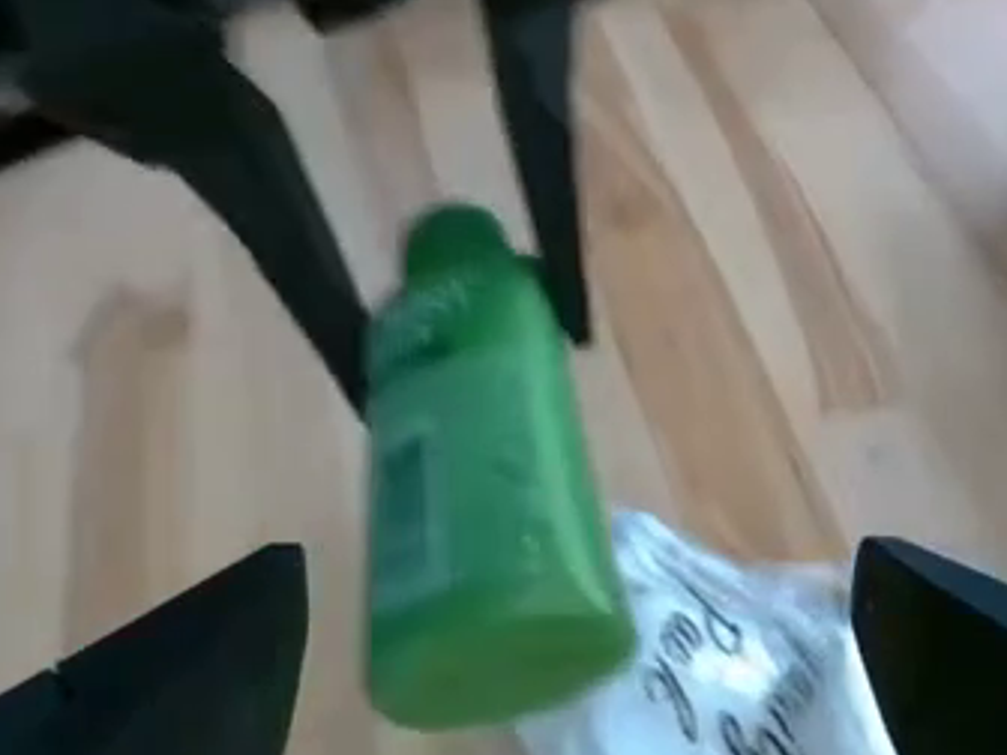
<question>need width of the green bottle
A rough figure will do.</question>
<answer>About 0.03 meters.</answer>
